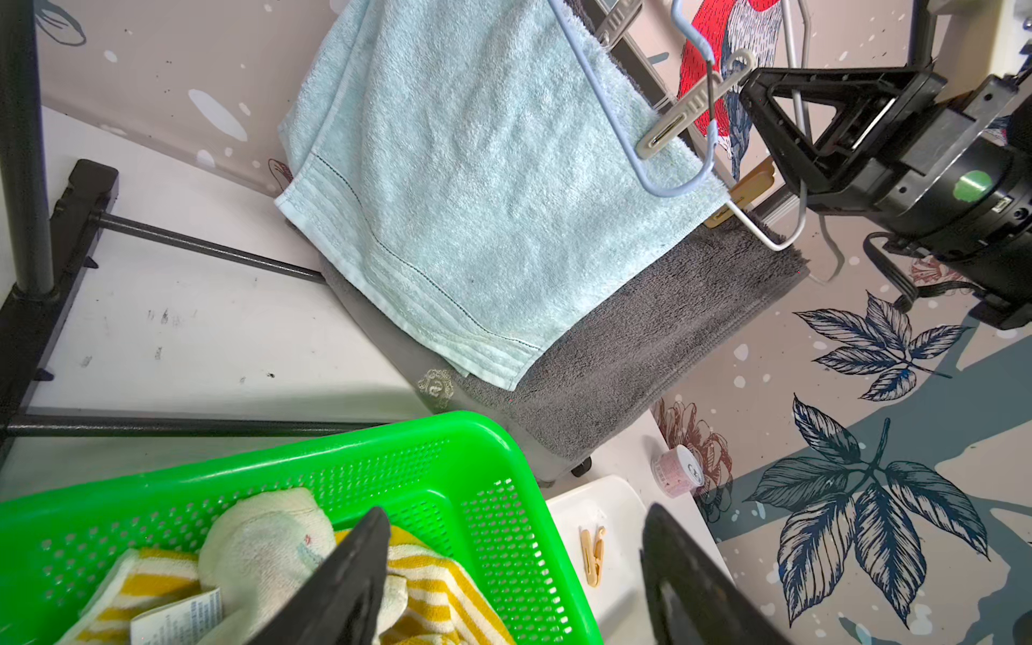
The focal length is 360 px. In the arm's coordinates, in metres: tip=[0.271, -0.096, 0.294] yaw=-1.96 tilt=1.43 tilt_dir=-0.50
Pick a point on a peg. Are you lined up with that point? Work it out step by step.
Peg: at (692, 106)
Spot straight below the gripper: below the image
Error right in the image ≈ 0.054 m
Error up in the image ≈ 0.213 m
Image right, in the arm's axes = (cos(yaw), sin(yaw)) = (cos(-1.96), sin(-1.96)) = (-0.379, -0.925)
Image up, in the arm's axes = (-sin(yaw), cos(yaw)) = (0.925, -0.379)
Move = error right · image right + error up · image up = 0.054 · (-0.379, -0.925) + 0.213 · (0.925, -0.379) = (0.177, -0.131) m
Goal = tip + move = (0.271, -0.096) + (0.177, -0.131) = (0.448, -0.227) m
Length of the move = √(0.177² + (-0.131)²) = 0.220 m
Lined up (within 0.02 m)? 0.220 ≥ 0.02, so no
